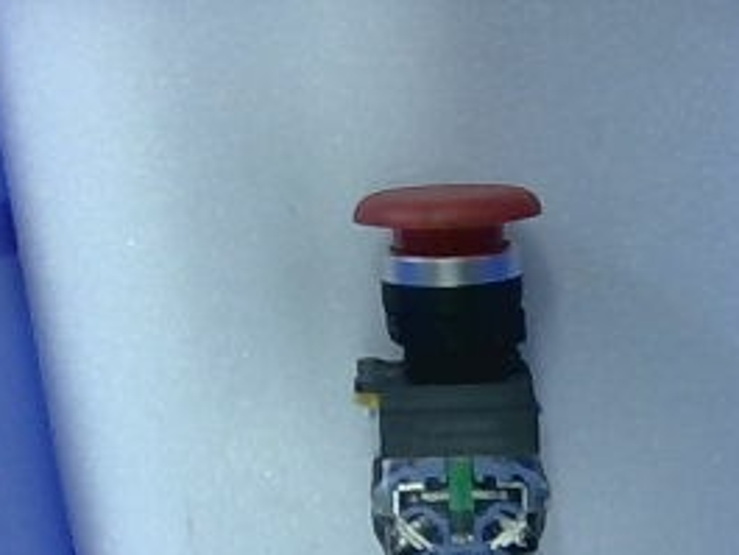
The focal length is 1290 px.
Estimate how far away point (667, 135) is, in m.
0.28
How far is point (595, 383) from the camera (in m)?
0.29
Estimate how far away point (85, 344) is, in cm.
29.0
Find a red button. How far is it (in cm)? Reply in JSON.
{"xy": [433, 218], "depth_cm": 24.9}
